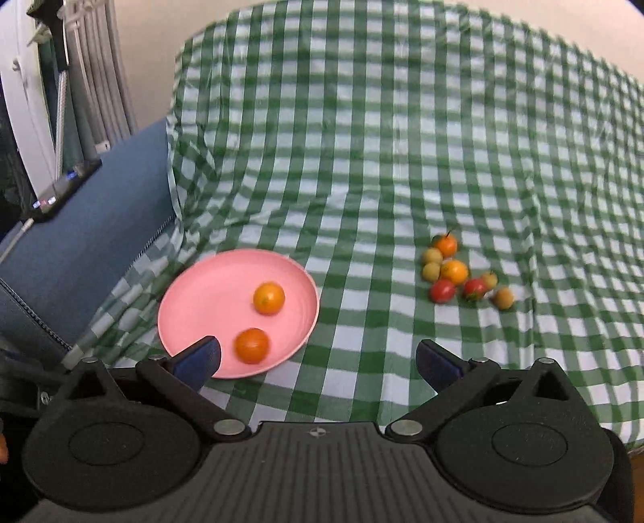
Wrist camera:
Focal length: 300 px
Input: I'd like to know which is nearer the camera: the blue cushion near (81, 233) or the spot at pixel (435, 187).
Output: The blue cushion near (81, 233)
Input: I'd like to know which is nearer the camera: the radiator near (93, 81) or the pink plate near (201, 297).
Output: The pink plate
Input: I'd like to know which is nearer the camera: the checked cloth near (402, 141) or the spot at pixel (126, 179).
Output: The spot at pixel (126, 179)
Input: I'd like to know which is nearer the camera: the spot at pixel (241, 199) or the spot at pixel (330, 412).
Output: The spot at pixel (330, 412)
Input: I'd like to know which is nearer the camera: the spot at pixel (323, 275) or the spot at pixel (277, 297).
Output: The spot at pixel (277, 297)
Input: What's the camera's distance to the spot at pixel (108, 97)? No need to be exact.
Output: About 693 mm
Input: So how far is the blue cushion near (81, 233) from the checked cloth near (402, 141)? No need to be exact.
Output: About 599 mm
